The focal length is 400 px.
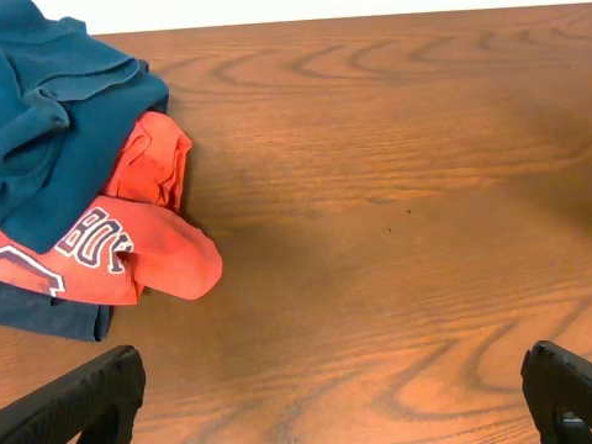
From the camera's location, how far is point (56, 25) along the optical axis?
0.387 metres

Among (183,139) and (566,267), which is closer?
(183,139)

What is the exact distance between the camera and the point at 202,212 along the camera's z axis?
0.479 m

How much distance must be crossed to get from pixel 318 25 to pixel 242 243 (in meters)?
0.391

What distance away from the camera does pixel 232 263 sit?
1.488 feet

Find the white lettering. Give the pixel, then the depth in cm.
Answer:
(93,234), 31.7 cm

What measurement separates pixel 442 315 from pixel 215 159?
1.083 ft

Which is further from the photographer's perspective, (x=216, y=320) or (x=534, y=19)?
(x=534, y=19)

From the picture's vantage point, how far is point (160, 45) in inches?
23.33

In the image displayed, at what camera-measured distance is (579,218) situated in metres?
0.505

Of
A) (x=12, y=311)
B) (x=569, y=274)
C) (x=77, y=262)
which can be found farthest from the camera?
(x=569, y=274)

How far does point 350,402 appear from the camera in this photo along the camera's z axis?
15.54 inches

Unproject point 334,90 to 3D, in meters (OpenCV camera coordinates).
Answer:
(0.057, -0.190, 0.576)

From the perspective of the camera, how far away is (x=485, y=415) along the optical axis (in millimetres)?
394

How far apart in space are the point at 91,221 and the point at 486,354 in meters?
0.407

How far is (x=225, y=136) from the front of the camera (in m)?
0.529

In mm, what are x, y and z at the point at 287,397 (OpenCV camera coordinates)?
(-7, 173, 395)

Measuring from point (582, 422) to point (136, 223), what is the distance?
0.321 meters
